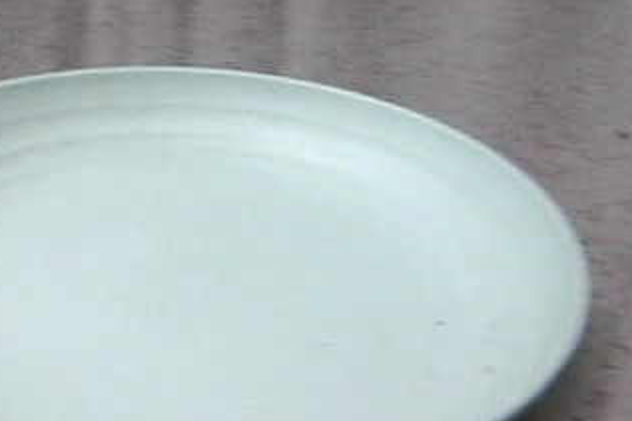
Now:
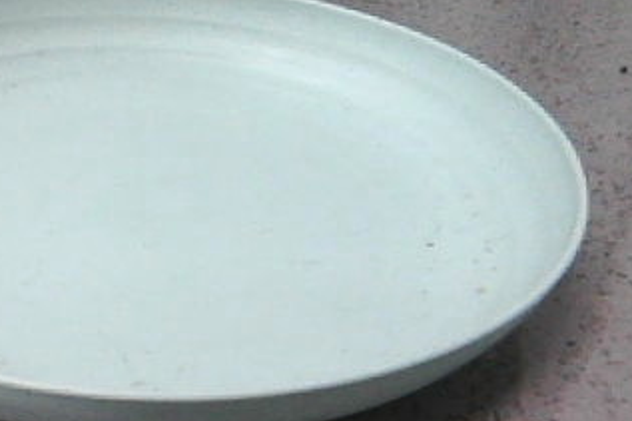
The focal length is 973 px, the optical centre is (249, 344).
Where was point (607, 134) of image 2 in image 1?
[608, 203]
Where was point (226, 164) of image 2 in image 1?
[246, 247]
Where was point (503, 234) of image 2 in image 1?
[511, 312]
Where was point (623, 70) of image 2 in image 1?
[622, 135]
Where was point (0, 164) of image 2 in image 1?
[35, 254]
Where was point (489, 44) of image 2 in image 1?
[493, 113]
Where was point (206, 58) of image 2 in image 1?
[224, 141]
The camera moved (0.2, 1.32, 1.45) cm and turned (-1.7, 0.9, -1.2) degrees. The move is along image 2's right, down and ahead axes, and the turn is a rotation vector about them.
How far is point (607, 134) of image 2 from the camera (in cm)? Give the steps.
Same point in image 1: (608, 203)
Lens distortion: small
Without the rotation = (608, 203) rotated by (1.7, -0.9, 1.2) degrees = (596, 182)
Shift in y = 182 − 134 = 48 px
Pixels from centre = 182 − 344 = -162 px
Depth = (focal length × move down − pixels from centre × move ahead) ÷ shift = (973 × 1.32 − (-162) × 1.45) ÷ 48 = (1284.36 − (-234.9)) ÷ 48 = 1519.26 ÷ 48 = 31.7 cm
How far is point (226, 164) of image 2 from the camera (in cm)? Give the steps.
Same point in image 1: (246, 247)
Lens distortion: small
Without the rotation = (246, 247) rotated by (1.7, -0.9, 1.2) degrees = (233, 218)
Shift in y = 218 − 164 = 54 px
Pixels from centre = 218 − 344 = -126 px
Depth = (focal length × move down − pixels from centre × move ahead) ÷ shift = (973 × 1.32 − (-126) × 1.45) ÷ 54 = (1284.36 − (-182.7)) ÷ 54 = 1467.06 ÷ 54 = 27.2 cm
